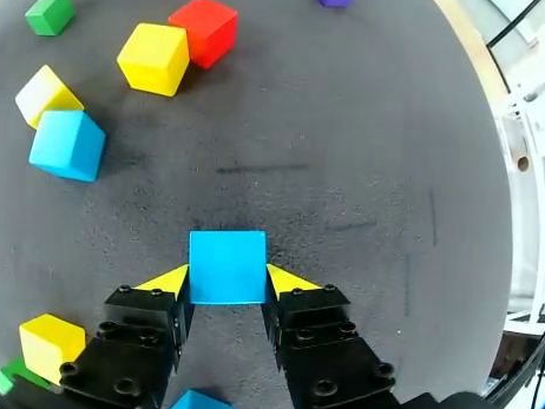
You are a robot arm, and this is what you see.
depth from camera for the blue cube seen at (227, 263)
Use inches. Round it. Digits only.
4
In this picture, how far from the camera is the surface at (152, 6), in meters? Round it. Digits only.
0.13
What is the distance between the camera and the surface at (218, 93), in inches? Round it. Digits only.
5
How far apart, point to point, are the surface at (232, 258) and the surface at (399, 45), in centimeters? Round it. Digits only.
23
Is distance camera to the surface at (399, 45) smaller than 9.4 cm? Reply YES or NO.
NO
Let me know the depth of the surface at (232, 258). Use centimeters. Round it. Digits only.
9
